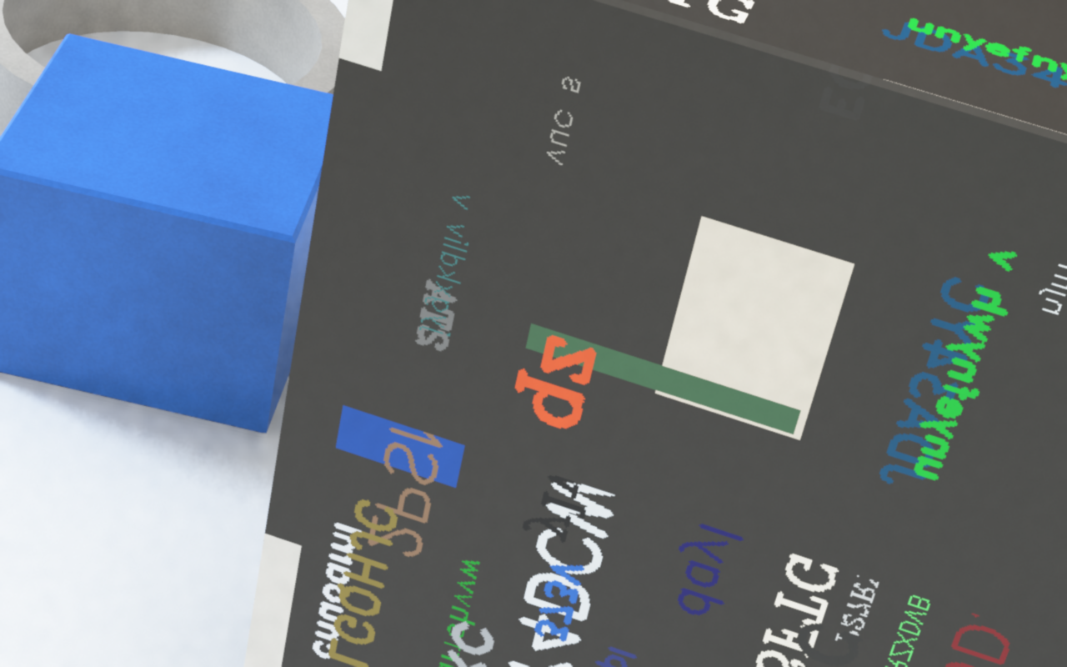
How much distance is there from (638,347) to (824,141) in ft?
0.144

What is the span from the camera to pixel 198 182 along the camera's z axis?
48.7 cm

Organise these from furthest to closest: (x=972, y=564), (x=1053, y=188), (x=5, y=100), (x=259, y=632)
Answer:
(x=5, y=100), (x=259, y=632), (x=972, y=564), (x=1053, y=188)

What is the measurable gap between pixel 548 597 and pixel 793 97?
9.6 centimetres

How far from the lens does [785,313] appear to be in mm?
340

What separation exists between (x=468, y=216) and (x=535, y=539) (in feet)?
0.183

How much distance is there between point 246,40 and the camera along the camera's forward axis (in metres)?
0.628

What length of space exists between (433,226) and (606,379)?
0.034 m

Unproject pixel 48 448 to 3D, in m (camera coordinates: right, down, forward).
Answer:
(-0.097, 0.023, 0.489)

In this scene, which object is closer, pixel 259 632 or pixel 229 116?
pixel 259 632

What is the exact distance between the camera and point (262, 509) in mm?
486

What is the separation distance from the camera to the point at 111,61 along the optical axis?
519mm

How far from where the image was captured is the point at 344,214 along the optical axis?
35.3 centimetres

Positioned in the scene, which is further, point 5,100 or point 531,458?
point 5,100

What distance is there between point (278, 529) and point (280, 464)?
1.3 centimetres

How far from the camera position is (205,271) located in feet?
1.589

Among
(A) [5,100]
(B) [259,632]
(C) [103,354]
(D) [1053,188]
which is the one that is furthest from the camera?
(A) [5,100]

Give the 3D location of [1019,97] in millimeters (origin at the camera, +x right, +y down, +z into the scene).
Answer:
(64, -31, 322)

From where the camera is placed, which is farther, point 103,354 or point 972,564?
point 103,354

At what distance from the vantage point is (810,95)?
1.057 feet

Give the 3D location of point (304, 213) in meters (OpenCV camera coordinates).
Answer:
(-0.045, -0.024, 0.486)

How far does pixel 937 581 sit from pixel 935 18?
82mm

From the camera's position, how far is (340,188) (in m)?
0.351
